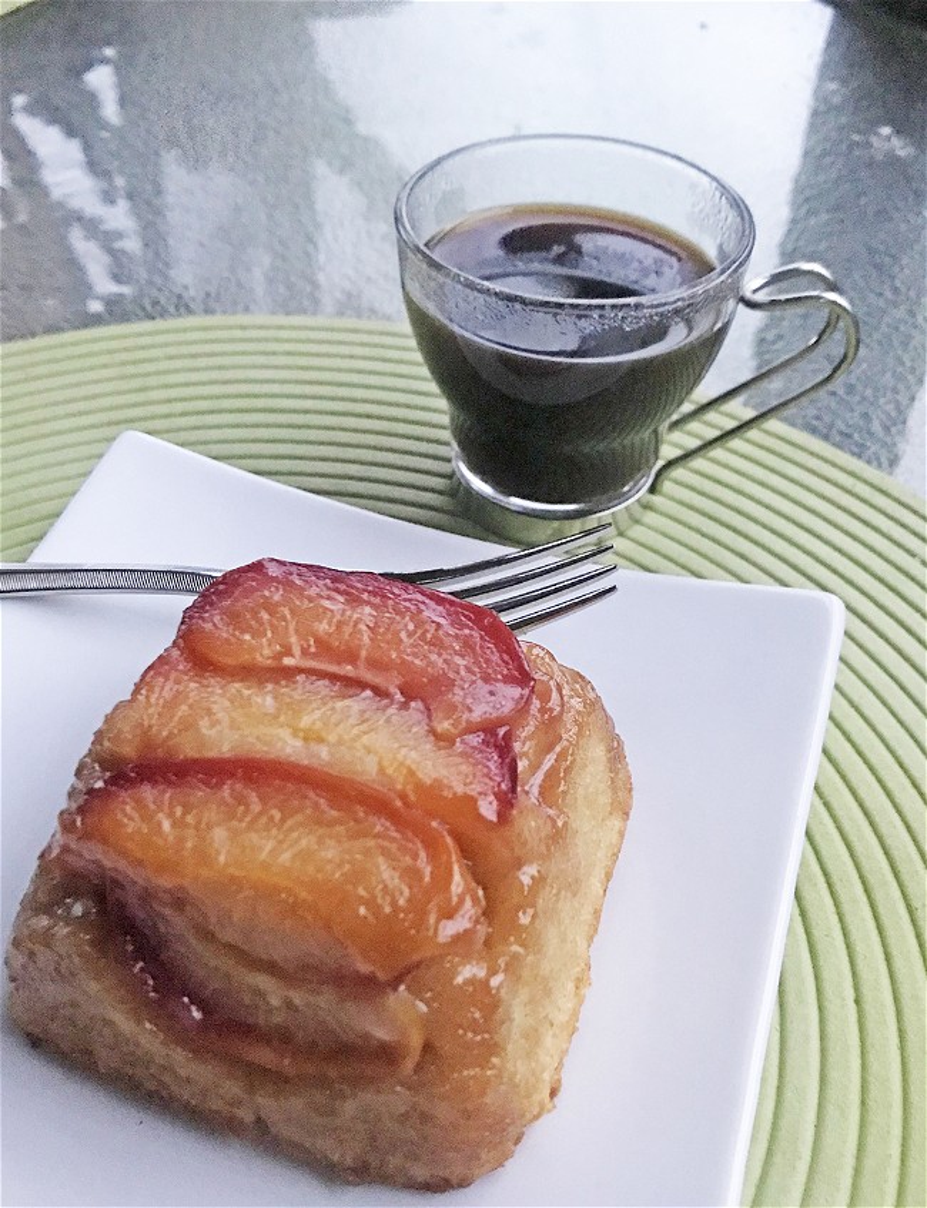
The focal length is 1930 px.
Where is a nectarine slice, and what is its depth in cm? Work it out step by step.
Location: (278, 863)
Edges: (64, 812), (481, 912)
Size in pixels = √((481 − 64)² + (912 − 812)²) = 429 px
Real size ≈ 5.4 cm
Depth = focal length × real size / size in pixels = 1930 × 5.4 / 429 = 24.3 cm
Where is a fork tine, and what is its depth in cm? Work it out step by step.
Location: (497, 561)
Edges: (388, 578), (611, 526)
Size in pixels = √((611 − 388)² + (578 − 526)²) = 229 px
Real size ≈ 3.6 cm
Depth = focal length × real size / size in pixels = 1930 × 3.6 / 229 = 30.3 cm
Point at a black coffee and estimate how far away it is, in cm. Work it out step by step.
Location: (554, 371)
Edges: (551, 502), (576, 208)
Size in pixels = √((576 − 551)² + (502 − 208)²) = 295 px
Real size ≈ 5.3 cm
Depth = focal length × real size / size in pixels = 1930 × 5.3 / 295 = 34.7 cm
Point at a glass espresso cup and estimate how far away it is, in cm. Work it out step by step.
Location: (579, 311)
Edges: (404, 294), (857, 337)
Size in pixels = √((857 − 404)² + (337 − 294)²) = 455 px
Real size ≈ 8.2 cm
Depth = focal length × real size / size in pixels = 1930 × 8.2 / 455 = 34.8 cm
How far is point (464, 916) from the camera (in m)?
0.245
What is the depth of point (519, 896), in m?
0.251
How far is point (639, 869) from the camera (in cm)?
27.6
